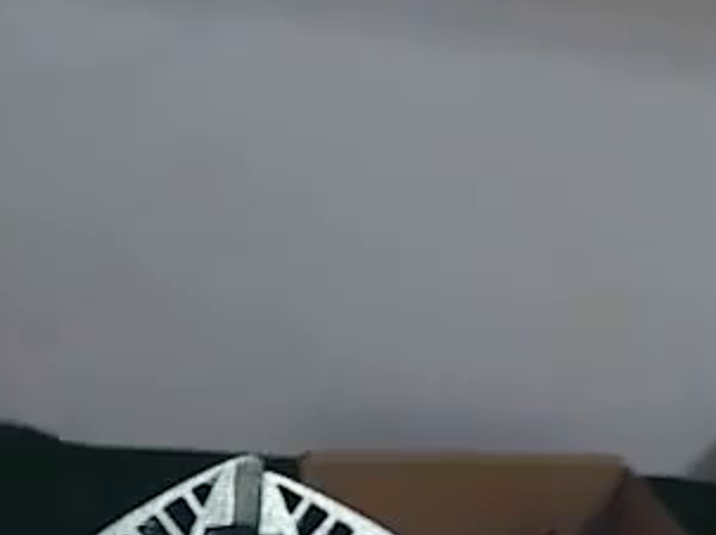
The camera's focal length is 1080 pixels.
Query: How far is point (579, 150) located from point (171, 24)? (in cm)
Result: About 18.5 cm, straight-line.
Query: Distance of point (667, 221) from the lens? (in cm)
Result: Close to 50.2 cm.
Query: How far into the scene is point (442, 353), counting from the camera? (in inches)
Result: Looks like 20.0 in.
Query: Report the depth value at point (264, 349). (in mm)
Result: Looks like 492 mm.
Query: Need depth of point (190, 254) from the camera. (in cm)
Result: It's roughly 46.9 cm from the lens.
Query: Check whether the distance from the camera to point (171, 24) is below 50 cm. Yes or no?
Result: Yes.
